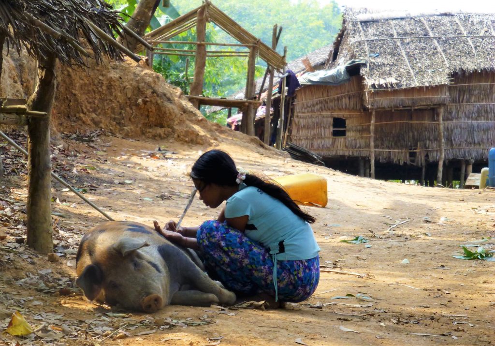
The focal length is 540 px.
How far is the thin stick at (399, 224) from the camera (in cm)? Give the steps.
Edges: (386, 230), (409, 218)
Actual size ≈ 41.6 cm
Size in the image = √((409 − 386)² + (230 − 218)²) = 26 px
Depth = focal length × actual size / size in the image = 540 × 41.6 / 26 = 864.0 cm
